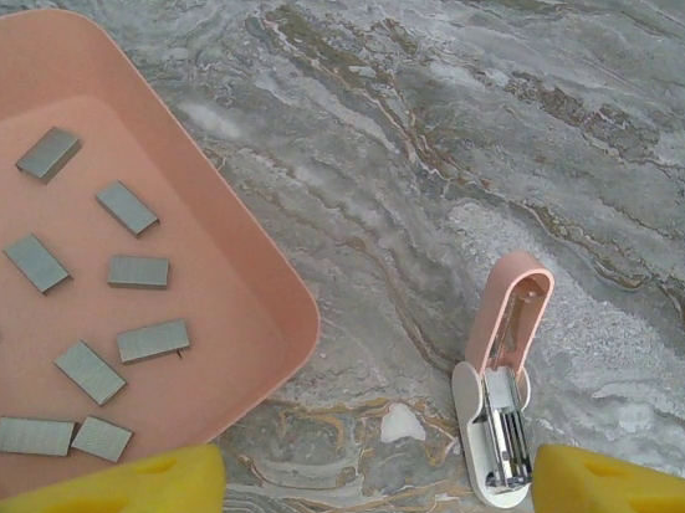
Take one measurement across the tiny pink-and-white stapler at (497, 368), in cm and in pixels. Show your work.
True size ≈ 11.0 cm
Endpoints: (483, 500), (511, 253)
Size in pixels = √((511 − 483)² + (500 − 253)²) = 249 px
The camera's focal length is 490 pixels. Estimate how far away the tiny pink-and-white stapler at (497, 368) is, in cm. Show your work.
Distance from the camera = focal length × true size ÷ size in pixels = 490 × 11.0 ÷ 249 = 21.6 cm
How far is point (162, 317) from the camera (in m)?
0.207
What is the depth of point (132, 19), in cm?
25.8
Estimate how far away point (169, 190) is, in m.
0.228
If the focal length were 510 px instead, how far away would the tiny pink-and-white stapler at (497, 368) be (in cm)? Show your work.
Distance from the camera = focal length × true size ÷ size in pixels = 510 × 11.0 ÷ 249 = 22.5 cm
